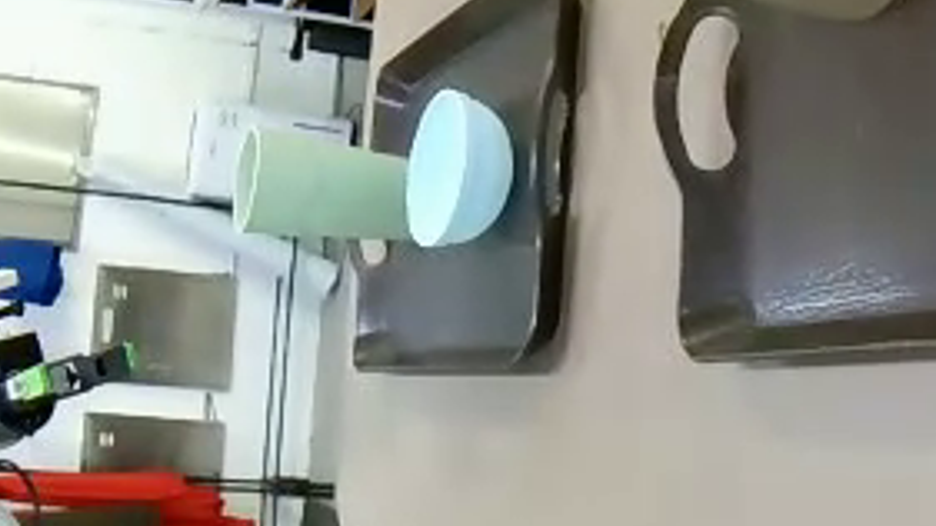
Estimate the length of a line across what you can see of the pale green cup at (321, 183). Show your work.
Physical size: about 7.6 cm
Endpoints: (319, 233), (324, 137)
Size in the image = sqrt((324 - 319)^2 + (233 - 137)^2) = 96 px
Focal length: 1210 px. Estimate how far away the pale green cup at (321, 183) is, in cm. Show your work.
Distance = focal length * physical size / size in the image = 1210 * 7.6 / 96 = 95.8 cm
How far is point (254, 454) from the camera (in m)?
4.35
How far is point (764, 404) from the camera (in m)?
0.58
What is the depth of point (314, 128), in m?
4.31
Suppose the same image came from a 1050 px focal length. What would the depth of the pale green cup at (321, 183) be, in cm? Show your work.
Distance = focal length * physical size / size in the image = 1050 * 7.6 / 96 = 83.1 cm
